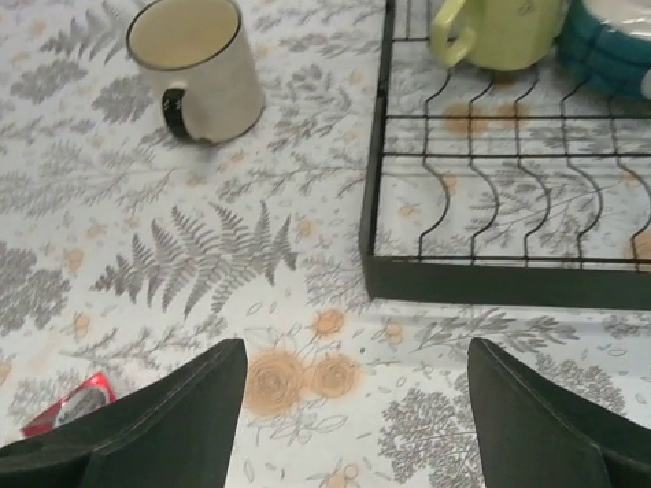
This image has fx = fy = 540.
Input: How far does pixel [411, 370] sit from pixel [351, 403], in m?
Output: Roughly 0.045 metres in a straight line.
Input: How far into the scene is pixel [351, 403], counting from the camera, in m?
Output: 0.343 metres or so.
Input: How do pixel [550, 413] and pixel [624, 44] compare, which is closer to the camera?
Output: Pixel [550, 413], I think.
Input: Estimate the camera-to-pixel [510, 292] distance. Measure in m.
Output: Somewhere near 0.321 metres.
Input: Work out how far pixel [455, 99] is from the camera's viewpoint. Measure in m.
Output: It's roughly 0.451 metres from the lens.
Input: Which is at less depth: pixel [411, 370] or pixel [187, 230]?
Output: Pixel [411, 370] is closer.
